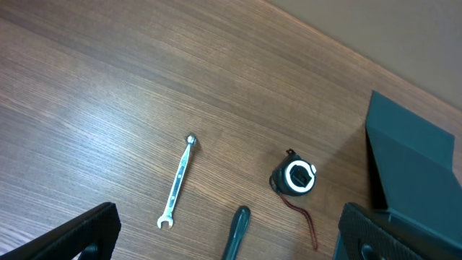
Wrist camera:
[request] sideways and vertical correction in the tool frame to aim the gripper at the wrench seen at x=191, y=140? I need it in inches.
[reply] Shift 2.2 inches left and 3.5 inches down.
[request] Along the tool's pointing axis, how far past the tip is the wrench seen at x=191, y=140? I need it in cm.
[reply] That'd be 22.7 centimetres.
